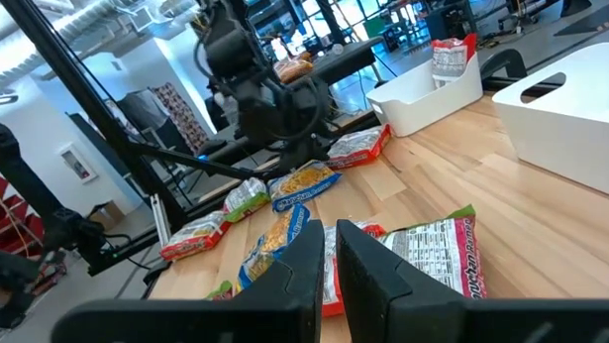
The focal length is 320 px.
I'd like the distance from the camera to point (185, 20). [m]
4.693 m
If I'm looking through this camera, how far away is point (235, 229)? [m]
0.624 m
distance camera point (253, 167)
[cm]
93.4 cm
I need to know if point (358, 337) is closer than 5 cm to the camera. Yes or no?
no
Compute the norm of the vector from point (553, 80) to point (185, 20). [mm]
5177 mm
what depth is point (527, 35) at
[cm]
347.6 cm
